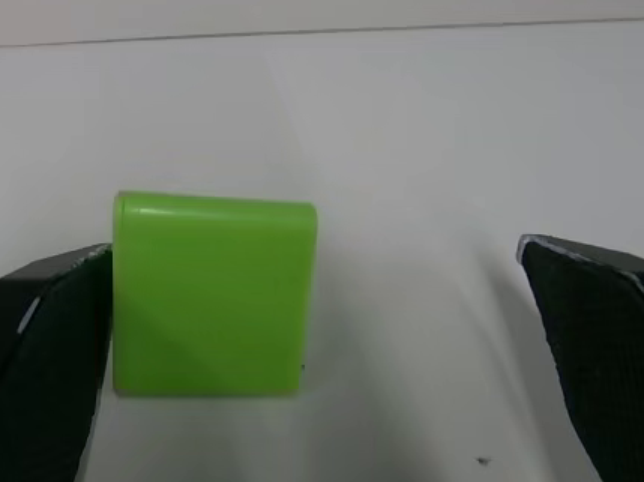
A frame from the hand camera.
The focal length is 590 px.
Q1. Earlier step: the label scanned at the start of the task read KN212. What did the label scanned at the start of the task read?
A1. KN212

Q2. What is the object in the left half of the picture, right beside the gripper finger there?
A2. It is a bright green block with a smooth, squarish front.

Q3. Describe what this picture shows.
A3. A green block sits on a plain whitish surface between two black gripper fingers, closer to the left one, with a couple of small dark specks on the surface.

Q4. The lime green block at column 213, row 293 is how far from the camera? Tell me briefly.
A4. Close to 9.0 centimeters.

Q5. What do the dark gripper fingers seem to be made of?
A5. Black plastic or rubber

